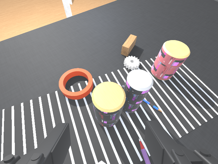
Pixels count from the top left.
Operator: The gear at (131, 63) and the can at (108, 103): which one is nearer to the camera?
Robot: the can
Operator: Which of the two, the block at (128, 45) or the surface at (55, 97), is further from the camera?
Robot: the block at (128, 45)
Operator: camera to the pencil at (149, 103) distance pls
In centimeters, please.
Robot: 33.9 cm
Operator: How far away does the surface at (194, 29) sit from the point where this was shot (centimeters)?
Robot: 56.8 cm
